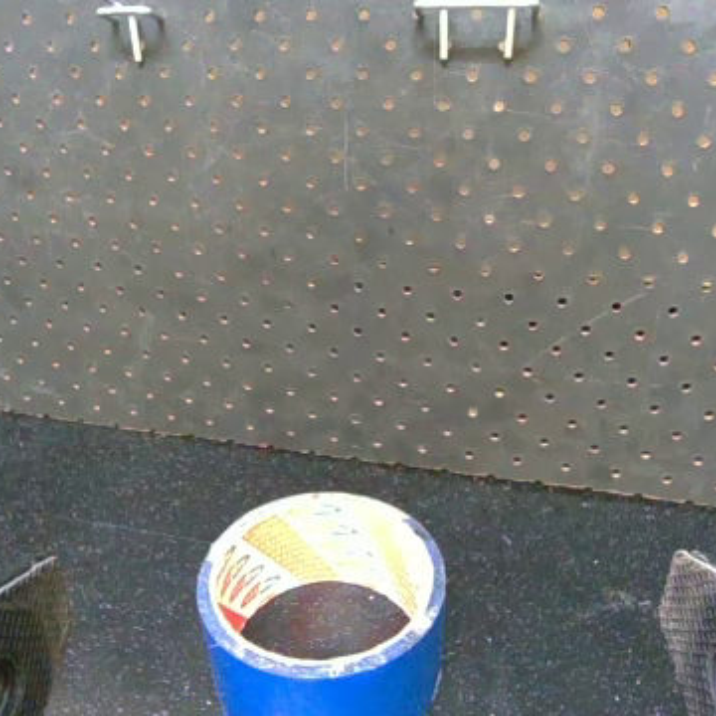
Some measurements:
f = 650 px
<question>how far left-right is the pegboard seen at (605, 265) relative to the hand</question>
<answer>110 mm right</answer>
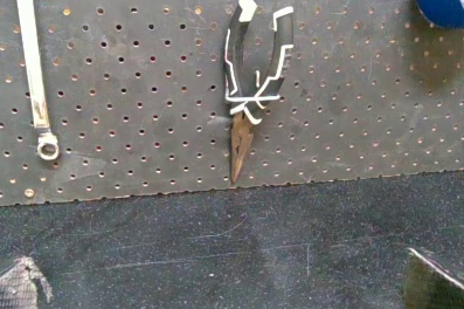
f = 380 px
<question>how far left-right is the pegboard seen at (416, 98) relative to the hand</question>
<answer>187 mm right</answer>
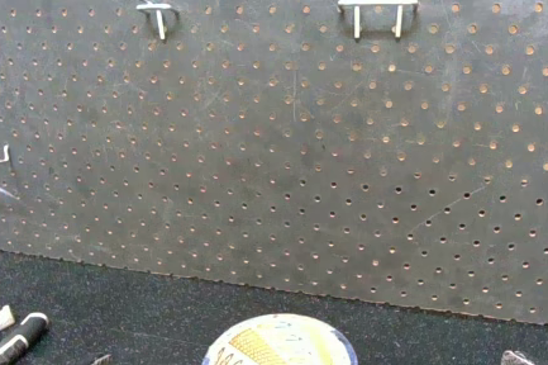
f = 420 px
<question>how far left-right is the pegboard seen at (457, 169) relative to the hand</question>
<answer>109 mm right</answer>
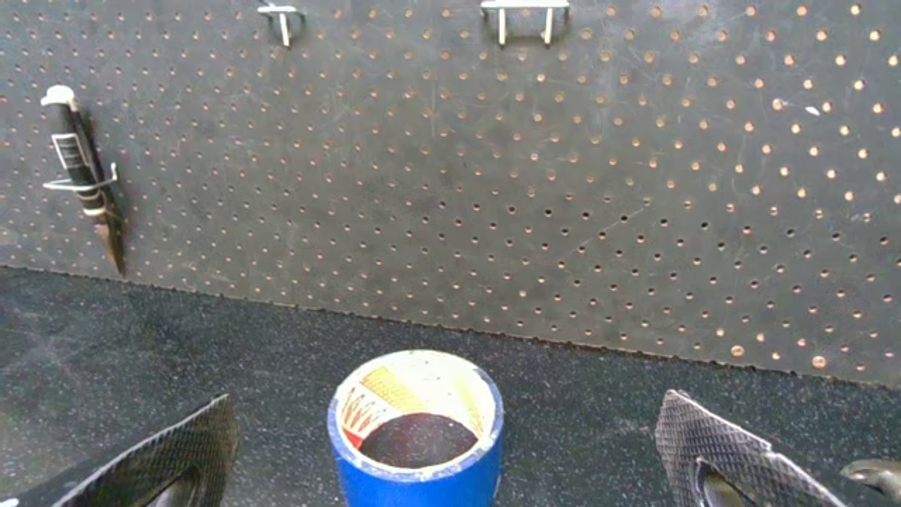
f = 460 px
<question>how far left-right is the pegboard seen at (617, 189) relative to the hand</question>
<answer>111 mm right</answer>
